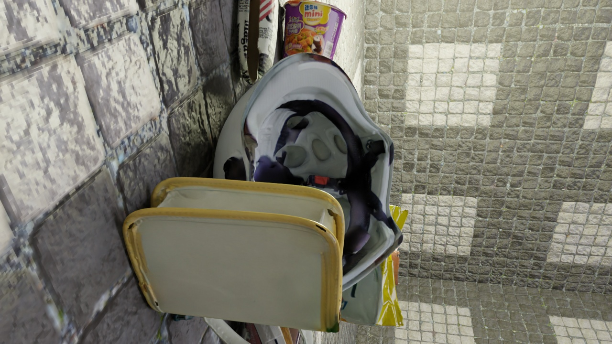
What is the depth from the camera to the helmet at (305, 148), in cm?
51.0
